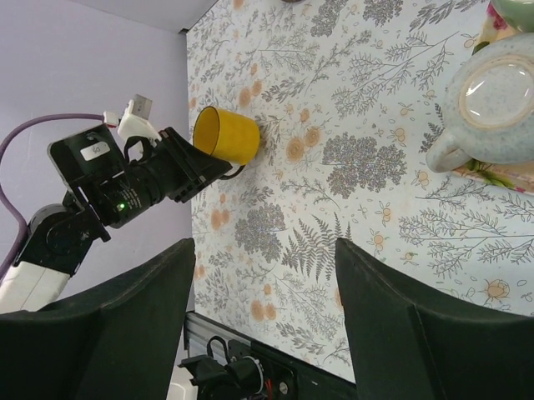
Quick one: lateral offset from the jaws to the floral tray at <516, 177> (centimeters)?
22.7 centimetres right or so.
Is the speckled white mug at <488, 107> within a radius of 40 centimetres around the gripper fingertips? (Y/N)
Y.
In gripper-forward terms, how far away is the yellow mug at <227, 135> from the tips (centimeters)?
32.8 centimetres ahead.
